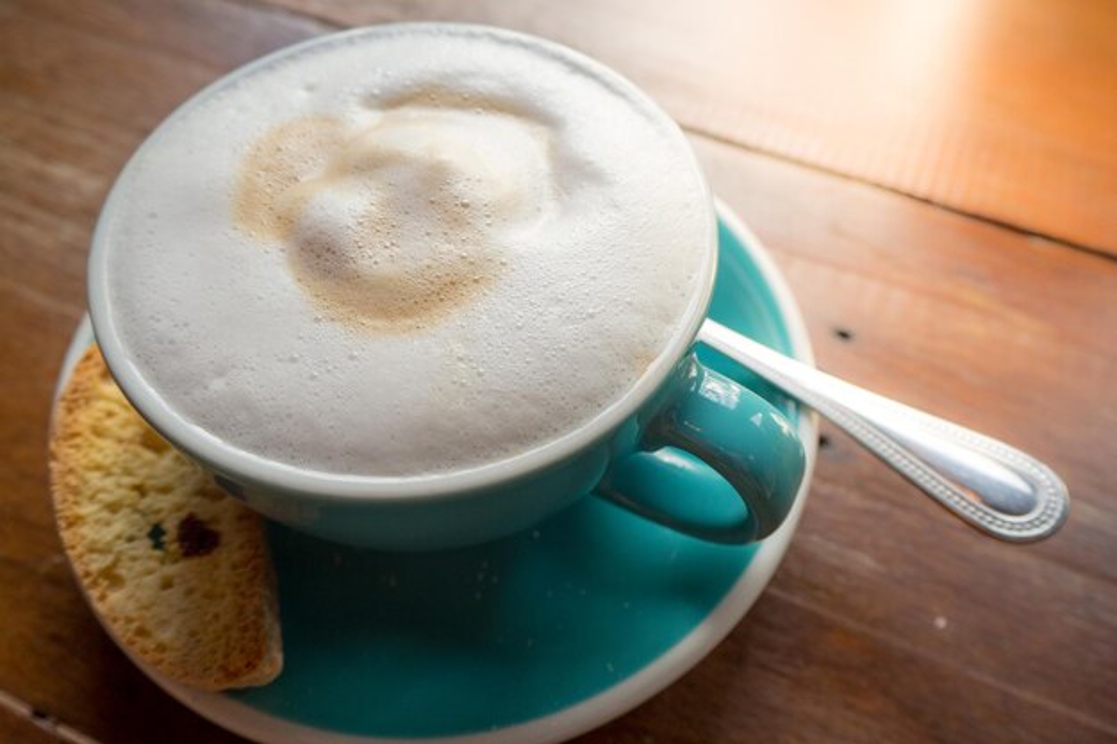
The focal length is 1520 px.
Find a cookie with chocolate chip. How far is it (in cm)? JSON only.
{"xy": [161, 543], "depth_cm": 29.3}
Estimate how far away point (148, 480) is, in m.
0.300
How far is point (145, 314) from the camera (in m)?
0.257
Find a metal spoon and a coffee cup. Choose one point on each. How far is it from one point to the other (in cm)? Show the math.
Metal spoon: pixel (919, 445), depth ≈ 29.4 cm
Coffee cup: pixel (432, 297), depth ≈ 25.5 cm
Difference across the image ≈ 9.5 cm
Depth difference = 29.4 − 25.5 = 3.9 cm
Distance = √(difference across the image² + depth difference²) = √(9.5² + 3.9²) = 10.3 cm
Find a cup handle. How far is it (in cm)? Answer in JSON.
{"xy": [714, 464], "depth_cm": 26.8}
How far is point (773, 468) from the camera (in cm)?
26.5
